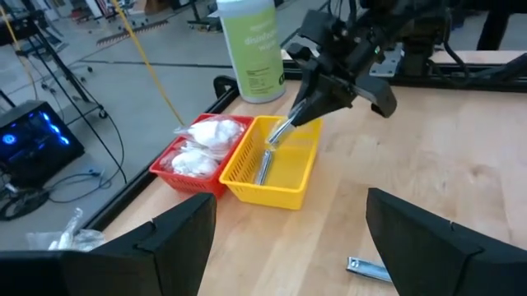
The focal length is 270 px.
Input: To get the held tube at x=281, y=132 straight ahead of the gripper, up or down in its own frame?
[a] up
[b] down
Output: b
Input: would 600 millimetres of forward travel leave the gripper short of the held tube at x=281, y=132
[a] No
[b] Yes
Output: a
